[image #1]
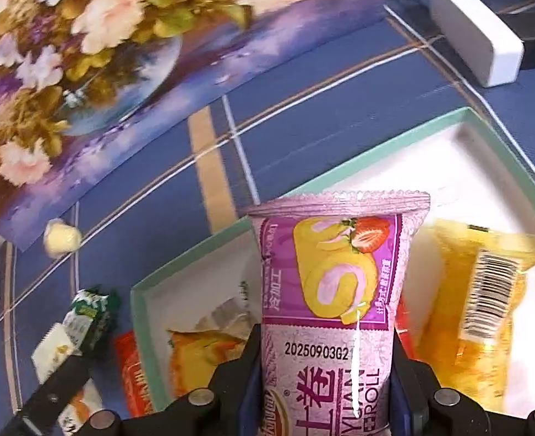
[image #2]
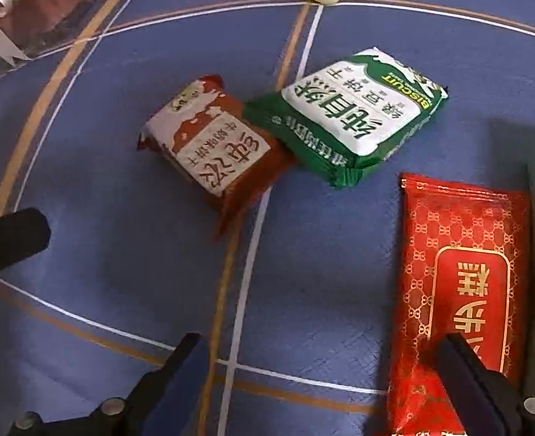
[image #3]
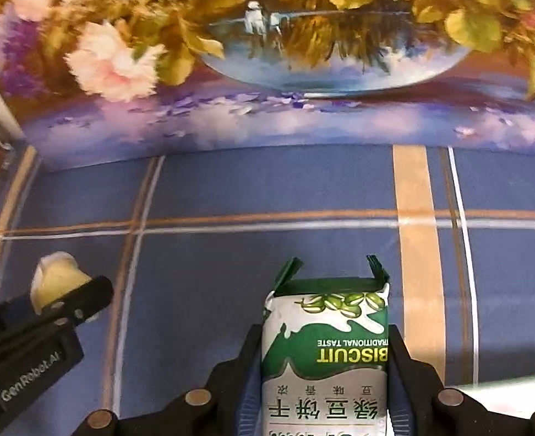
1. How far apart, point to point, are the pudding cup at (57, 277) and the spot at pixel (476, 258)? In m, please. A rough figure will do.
0.26m
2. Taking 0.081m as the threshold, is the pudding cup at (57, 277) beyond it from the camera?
yes
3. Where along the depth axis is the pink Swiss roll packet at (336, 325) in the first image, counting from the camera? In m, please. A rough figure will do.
0.08m
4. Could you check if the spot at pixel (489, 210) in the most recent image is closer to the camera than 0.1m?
no
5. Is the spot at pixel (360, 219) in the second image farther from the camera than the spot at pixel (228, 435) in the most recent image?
yes
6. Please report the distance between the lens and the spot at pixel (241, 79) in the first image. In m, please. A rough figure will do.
0.33m
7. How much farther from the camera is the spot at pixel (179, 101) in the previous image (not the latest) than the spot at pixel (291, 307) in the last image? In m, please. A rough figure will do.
0.05m
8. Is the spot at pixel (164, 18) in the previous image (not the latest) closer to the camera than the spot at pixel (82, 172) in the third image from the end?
yes
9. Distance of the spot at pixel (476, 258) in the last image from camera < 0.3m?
yes
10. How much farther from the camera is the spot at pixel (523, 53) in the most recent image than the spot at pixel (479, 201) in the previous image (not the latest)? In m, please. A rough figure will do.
0.03m
